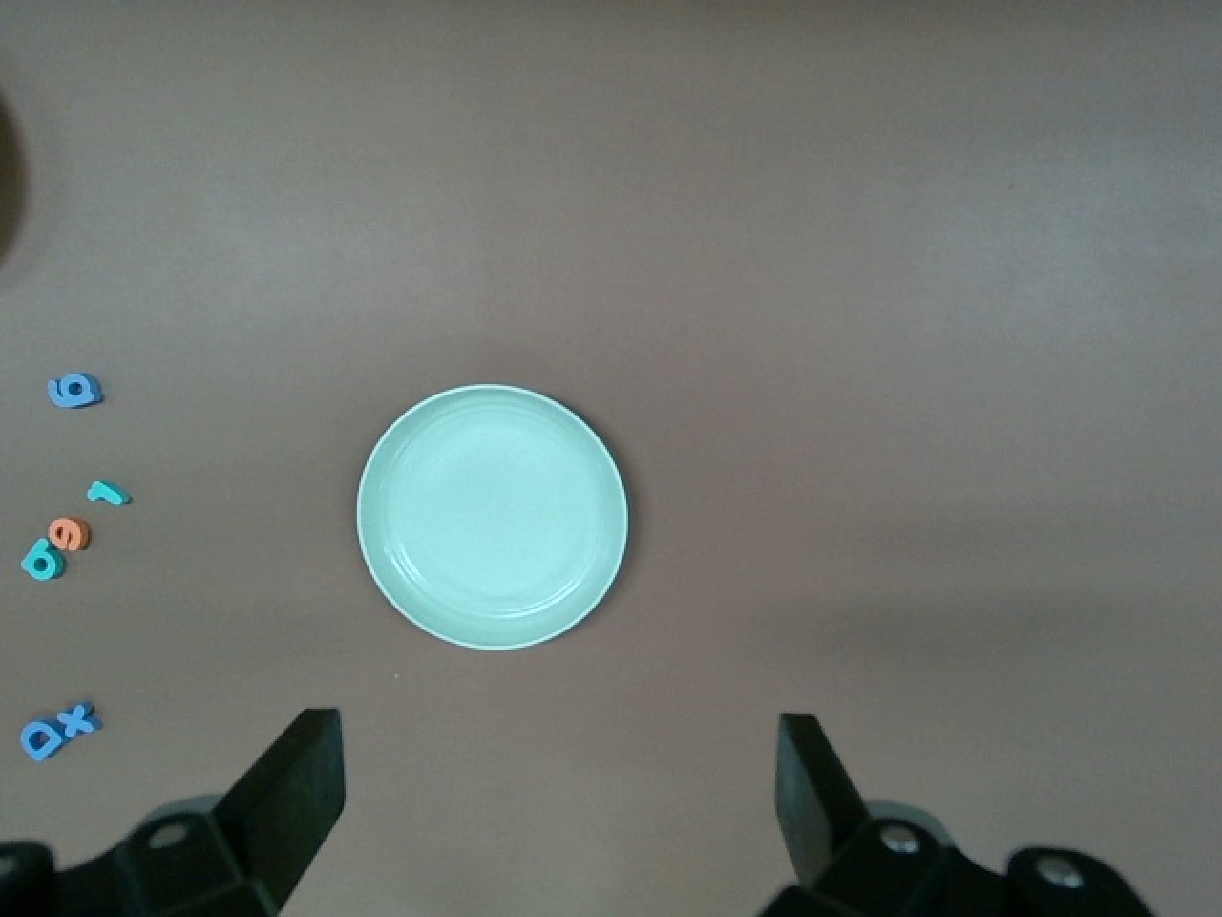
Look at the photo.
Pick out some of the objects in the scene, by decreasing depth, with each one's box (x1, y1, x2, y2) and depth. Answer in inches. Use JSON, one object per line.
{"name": "blue plastic letter", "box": [21, 720, 65, 762], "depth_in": 23.5}
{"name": "blue plastic letter", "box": [57, 703, 101, 739], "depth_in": 23.4}
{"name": "blue plastic letter", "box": [21, 539, 65, 581], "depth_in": 22.8}
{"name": "orange plastic letter", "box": [48, 518, 92, 550], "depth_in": 22.4}
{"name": "blue plastic letter", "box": [88, 480, 132, 506], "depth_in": 22.2}
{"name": "mint green plate", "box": [357, 384, 628, 650], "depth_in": 22.1}
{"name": "blue plastic letter", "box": [48, 373, 103, 409], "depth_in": 22.0}

